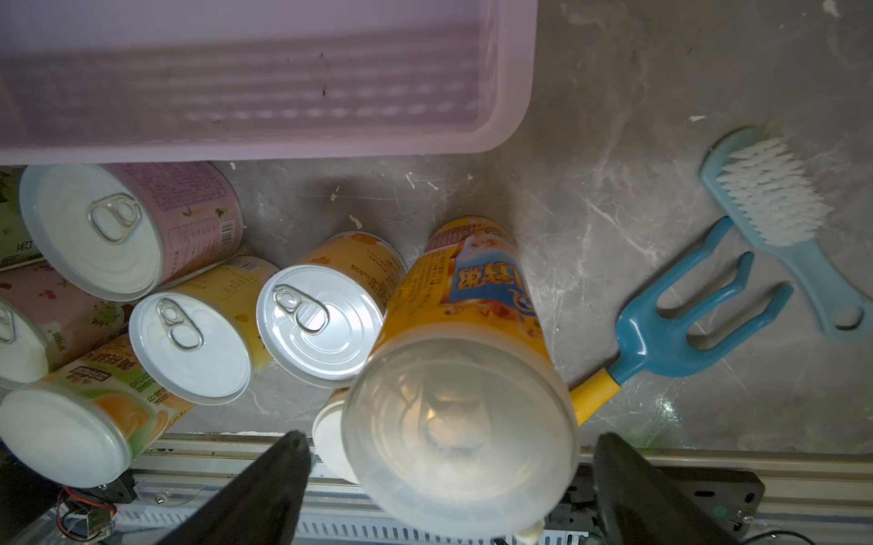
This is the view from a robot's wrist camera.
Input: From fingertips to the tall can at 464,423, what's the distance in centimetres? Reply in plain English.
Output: Approximately 2.1 centimetres.
